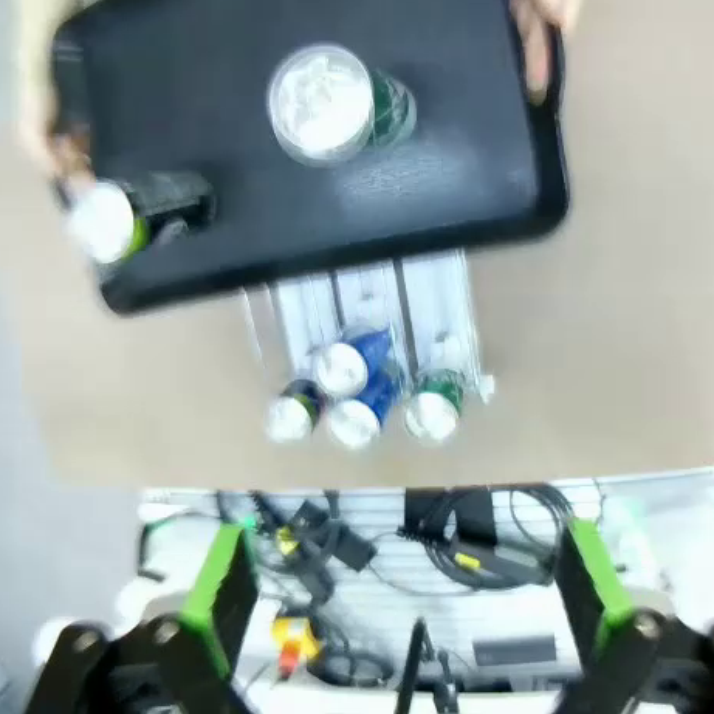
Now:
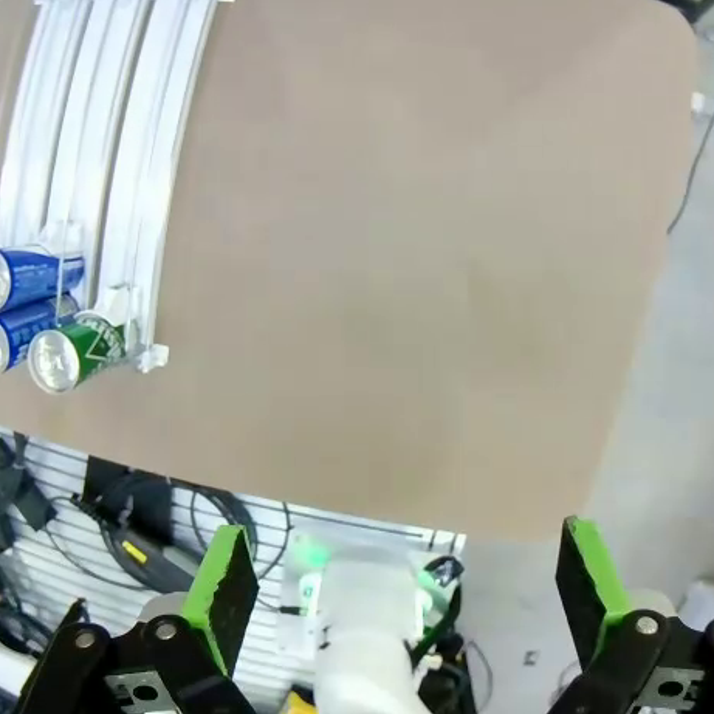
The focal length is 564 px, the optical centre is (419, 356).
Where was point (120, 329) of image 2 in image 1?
[461, 373]
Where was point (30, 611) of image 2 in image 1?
[357, 645]
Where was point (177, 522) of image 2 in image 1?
[498, 522]
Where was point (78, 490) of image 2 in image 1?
[399, 522]
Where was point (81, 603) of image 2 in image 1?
[421, 622]
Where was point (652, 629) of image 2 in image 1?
on the gripper
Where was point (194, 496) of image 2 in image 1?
[511, 494]
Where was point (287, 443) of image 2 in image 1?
[614, 424]
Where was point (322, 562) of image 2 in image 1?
[639, 520]
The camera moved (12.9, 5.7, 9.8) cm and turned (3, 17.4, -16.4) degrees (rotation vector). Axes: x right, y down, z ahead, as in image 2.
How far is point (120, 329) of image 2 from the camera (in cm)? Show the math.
Same point in image 1: (461, 373)
Lens distortion: too large to triangulate
Depth by eye ≈ 45.7 cm
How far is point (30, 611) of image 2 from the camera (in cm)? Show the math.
Same point in image 1: (357, 645)
Lens distortion: too large to triangulate
Depth by eye ≈ 75.7 cm
